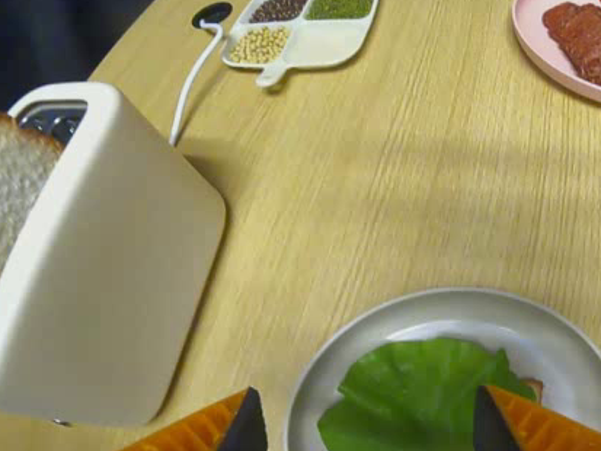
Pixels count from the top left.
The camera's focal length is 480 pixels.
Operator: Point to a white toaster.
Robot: 80,261
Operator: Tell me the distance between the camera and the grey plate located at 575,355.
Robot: 24.6cm.
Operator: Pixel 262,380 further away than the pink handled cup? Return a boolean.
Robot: Not in the image.
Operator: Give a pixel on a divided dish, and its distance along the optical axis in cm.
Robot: 306,25, 46.8cm
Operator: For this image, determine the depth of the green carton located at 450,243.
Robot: No green carton visible.
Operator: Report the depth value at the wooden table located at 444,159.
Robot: 36.2cm.
